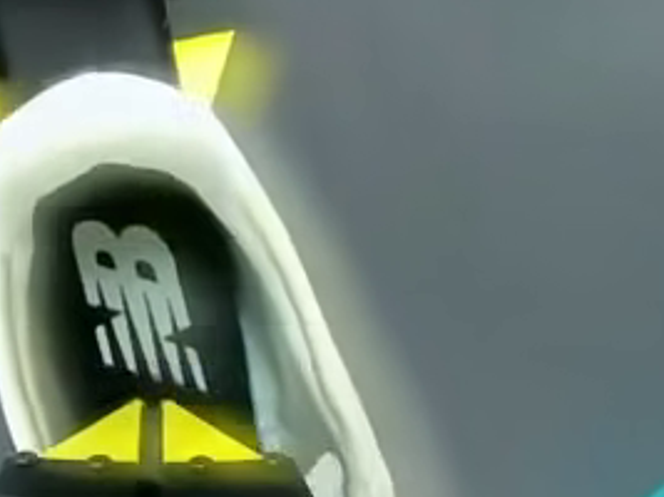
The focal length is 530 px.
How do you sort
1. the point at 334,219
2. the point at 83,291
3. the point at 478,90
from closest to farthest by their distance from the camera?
the point at 83,291
the point at 334,219
the point at 478,90

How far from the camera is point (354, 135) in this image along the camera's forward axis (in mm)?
207

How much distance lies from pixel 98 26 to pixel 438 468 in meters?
0.237

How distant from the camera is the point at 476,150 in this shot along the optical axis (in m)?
0.224

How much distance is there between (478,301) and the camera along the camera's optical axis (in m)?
0.225

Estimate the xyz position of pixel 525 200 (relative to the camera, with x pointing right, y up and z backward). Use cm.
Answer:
(9.2, 2.0, -23.2)

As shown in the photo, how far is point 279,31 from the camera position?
0.649 feet

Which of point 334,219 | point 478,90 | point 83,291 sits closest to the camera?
point 83,291

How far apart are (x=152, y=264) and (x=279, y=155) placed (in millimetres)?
72

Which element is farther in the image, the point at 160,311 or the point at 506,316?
the point at 506,316

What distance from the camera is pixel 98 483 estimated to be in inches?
2.93

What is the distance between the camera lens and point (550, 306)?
23.8cm

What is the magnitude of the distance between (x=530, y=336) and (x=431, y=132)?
0.104 m

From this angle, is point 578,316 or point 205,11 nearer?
point 205,11

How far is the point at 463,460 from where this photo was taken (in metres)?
0.226

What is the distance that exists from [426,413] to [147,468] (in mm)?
158

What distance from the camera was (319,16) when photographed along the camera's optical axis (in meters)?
0.203

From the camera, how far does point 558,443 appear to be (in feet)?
0.800

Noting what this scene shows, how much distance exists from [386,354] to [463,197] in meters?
0.072

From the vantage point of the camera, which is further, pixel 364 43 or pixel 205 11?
pixel 364 43

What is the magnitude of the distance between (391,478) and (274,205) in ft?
0.421

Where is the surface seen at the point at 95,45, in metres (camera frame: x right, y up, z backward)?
(-0.087, 0.079, -0.176)

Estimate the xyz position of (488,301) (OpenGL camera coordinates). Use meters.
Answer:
(0.071, -0.024, -0.226)
